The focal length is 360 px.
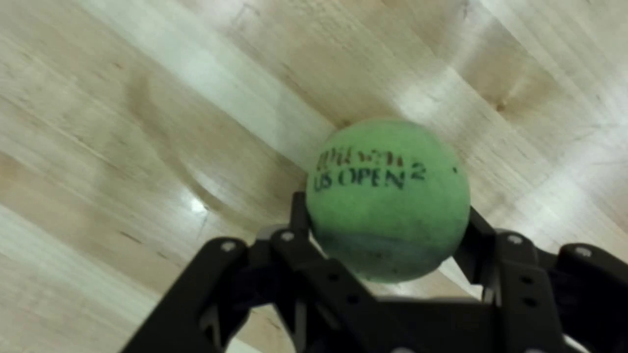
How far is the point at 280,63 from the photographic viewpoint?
15.9cm

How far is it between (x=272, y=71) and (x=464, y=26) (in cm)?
8.6

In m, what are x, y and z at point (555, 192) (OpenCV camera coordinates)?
(0.124, 0.008, 0.186)

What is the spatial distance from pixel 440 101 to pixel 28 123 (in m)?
0.190

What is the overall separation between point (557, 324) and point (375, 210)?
0.054 meters

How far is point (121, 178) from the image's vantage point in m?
0.177

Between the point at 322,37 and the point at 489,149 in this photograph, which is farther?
the point at 489,149

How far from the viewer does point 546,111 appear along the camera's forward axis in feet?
0.560

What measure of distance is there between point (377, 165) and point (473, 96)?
0.080 meters

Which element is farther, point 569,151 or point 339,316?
point 569,151

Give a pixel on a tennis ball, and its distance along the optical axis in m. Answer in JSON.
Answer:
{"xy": [387, 196], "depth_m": 0.115}

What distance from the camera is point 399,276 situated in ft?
0.412

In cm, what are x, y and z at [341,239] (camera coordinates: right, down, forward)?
(0.9, 2.1, 12.2)

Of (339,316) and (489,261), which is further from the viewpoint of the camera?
(489,261)

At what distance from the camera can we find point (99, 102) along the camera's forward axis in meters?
0.163

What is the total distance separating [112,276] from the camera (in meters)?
0.197

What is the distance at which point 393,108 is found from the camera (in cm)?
16.8

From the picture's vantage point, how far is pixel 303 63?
6.28 inches
